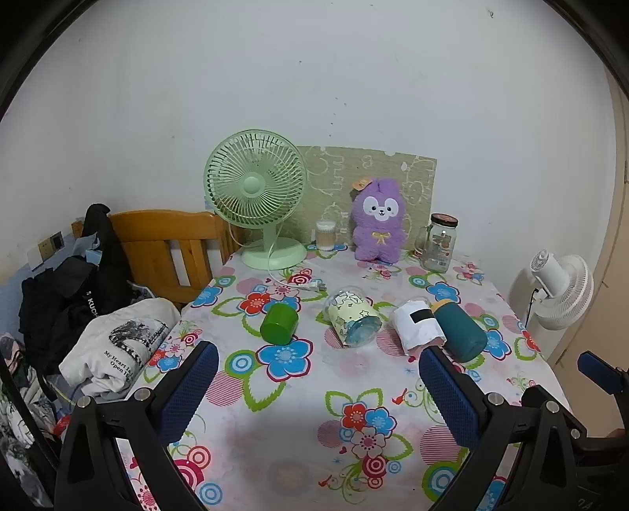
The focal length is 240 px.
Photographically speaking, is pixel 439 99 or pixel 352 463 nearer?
pixel 352 463

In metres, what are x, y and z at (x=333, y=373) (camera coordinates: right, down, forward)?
(0.024, 0.140, 0.321)

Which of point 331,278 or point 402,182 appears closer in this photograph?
point 331,278

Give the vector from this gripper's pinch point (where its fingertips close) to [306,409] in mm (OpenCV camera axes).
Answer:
(-13, 135, 141)

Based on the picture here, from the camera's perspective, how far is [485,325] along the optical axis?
0.391 m

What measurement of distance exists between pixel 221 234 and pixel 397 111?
2.048 ft

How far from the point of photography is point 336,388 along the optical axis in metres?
0.299

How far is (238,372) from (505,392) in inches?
16.17

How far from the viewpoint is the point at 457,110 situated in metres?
0.484

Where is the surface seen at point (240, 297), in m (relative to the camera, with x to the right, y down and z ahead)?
(-0.157, 0.048, 0.479)

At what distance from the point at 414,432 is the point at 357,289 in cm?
32.4

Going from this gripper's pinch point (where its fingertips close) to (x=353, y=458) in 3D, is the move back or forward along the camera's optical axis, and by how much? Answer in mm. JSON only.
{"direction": "forward", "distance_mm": 80}

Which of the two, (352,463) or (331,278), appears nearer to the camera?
(352,463)

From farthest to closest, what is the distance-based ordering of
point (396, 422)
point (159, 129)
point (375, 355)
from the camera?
point (159, 129) > point (375, 355) > point (396, 422)

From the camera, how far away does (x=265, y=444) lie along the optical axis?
0.224 meters

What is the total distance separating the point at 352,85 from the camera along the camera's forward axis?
49.4cm

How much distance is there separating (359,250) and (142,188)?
0.780 metres

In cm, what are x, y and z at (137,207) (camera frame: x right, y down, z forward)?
(-67.0, -25.2, 69.7)

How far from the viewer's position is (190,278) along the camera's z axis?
799mm

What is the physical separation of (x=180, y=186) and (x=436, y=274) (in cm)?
80.9

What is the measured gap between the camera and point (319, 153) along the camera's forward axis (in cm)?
60.1

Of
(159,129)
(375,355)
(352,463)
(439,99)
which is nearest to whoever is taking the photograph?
(352,463)

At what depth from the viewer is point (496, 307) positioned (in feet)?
1.442

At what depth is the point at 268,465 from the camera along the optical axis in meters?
0.200

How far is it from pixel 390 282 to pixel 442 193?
1.097 feet

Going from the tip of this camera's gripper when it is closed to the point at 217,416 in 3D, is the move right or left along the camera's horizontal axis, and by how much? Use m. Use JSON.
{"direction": "left", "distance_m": 0.126}

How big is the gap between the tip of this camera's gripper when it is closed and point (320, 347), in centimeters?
25.0
